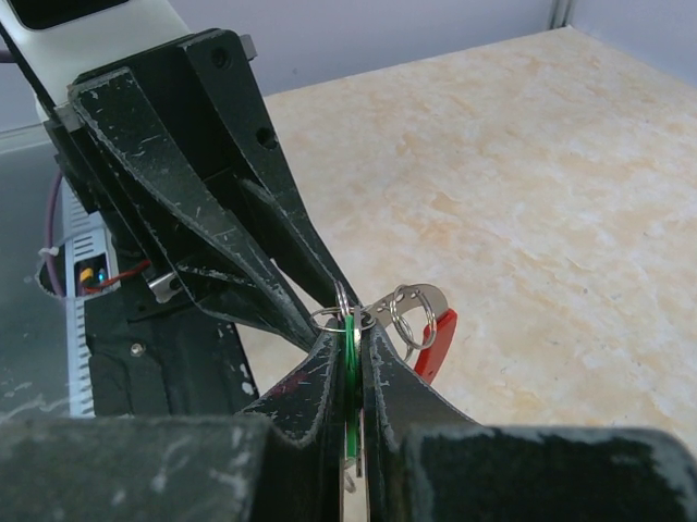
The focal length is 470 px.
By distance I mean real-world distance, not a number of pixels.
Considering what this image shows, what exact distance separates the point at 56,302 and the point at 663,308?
536mm

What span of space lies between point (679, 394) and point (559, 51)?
0.612 metres

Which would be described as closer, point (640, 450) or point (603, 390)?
point (640, 450)

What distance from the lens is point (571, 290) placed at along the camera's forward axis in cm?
41.1

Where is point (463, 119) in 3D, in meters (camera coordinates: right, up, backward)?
(0.153, 0.189, -0.620)

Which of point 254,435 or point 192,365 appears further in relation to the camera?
point 192,365

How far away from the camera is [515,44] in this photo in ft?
2.555

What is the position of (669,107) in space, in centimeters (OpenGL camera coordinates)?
(43.8, 21.1, -61.8)

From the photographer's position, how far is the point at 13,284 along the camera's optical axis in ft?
1.471

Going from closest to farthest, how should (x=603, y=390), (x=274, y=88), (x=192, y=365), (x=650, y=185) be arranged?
(x=603, y=390) → (x=192, y=365) → (x=650, y=185) → (x=274, y=88)

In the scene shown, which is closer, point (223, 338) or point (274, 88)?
point (223, 338)

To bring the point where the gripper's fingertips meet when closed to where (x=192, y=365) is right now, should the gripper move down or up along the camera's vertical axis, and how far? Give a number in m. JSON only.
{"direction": "down", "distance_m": 0.062}

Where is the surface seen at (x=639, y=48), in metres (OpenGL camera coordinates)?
(0.469, 0.343, -0.731)

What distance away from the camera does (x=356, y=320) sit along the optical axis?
0.447ft

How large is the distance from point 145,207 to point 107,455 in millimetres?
168

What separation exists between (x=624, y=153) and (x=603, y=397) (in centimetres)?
34.2

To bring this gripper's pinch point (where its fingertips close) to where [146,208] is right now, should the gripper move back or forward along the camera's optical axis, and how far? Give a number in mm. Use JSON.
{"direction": "forward", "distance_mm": 37}

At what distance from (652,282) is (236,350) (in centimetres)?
37.3

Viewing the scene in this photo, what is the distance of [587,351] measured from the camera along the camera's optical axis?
0.368 m

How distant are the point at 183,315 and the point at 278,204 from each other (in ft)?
0.893

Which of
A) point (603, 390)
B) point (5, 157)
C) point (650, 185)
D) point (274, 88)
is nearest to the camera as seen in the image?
point (603, 390)

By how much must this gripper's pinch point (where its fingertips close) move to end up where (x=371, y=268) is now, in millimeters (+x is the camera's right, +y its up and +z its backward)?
(19, 15, -295)

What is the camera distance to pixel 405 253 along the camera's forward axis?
45.5 centimetres

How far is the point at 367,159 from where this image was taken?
0.566 meters

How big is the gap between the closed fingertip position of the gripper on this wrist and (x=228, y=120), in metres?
0.093

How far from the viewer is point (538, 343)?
37.6 cm

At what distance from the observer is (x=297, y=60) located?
724mm
